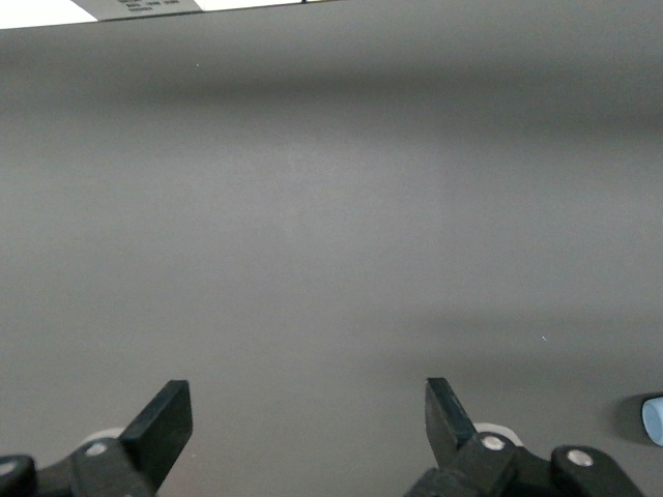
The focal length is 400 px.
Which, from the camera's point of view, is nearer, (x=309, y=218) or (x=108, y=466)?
(x=108, y=466)

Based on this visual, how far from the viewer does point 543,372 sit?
0.546m

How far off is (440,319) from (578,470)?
479mm

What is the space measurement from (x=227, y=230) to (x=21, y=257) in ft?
1.160

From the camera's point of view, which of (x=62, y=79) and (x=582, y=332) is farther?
(x=62, y=79)

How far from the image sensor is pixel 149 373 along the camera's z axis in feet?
2.052

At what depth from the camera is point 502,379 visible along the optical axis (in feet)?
1.817

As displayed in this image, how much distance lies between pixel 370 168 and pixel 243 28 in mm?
272

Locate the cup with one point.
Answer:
[654,421]

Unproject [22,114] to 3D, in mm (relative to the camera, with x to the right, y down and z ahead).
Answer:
(-491, -218, 626)

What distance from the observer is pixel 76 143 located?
61.7 centimetres

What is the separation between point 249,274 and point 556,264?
429 millimetres

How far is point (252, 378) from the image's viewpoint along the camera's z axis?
60.3cm

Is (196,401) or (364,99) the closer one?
(364,99)

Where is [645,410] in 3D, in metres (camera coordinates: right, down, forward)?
(0.412, 0.209, 0.527)

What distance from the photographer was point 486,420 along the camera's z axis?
22.06 inches

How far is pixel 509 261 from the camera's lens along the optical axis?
543 mm

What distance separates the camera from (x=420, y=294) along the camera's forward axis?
562 millimetres
